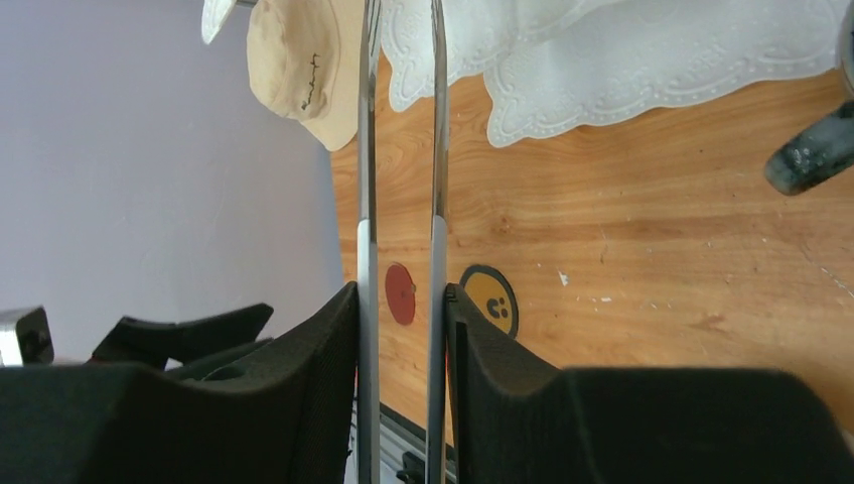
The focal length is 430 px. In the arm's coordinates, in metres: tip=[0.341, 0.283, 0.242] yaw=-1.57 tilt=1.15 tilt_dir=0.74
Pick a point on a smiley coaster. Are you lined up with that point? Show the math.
Smiley coaster: pixel (484, 282)
Where the gripper would land, going straight down: (711, 246)
Offset right in the image ≈ -0.213 m
Offset up in the image ≈ -0.065 m
Image right, in the arm's axes = (cos(yaw), sin(yaw)) = (cos(-1.57), sin(-1.57)) = (0.001, -1.000)
Image up, in the arm's axes = (-sin(yaw), cos(yaw)) = (1.000, 0.001)
Move = offset right × image right + offset up × image up = -0.213 × (0.001, -1.000) + (-0.065) × (1.000, 0.001) = (-0.065, 0.213) m
Goal = tip + move = (0.341, 0.283) + (-0.065, 0.213) = (0.276, 0.496) m
Distance to move = √((-0.065)² + 0.213²) = 0.223 m
Lined up (within 0.02 m)? 0.223 ≥ 0.02, so no
